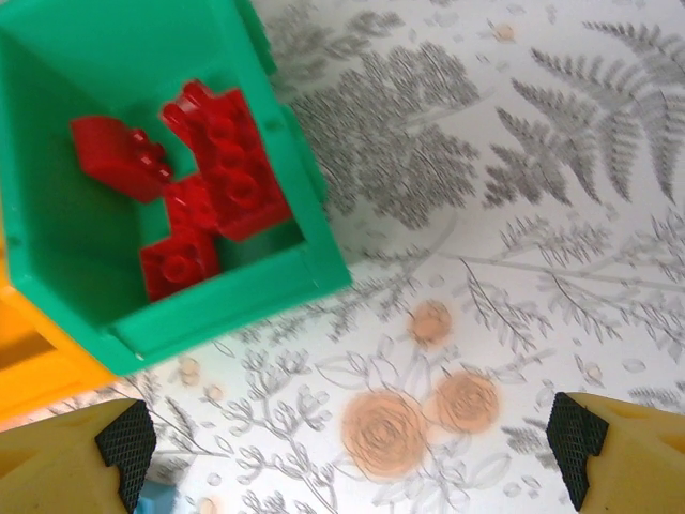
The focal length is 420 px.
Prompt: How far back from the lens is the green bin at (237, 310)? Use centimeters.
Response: 18.5 cm

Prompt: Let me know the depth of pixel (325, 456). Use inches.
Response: 7.8 in

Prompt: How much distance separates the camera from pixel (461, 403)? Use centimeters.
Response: 19.1 cm

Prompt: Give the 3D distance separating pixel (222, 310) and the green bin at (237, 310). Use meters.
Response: 0.006 m

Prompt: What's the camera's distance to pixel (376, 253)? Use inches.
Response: 8.5 in

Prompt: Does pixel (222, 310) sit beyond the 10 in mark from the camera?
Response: nope

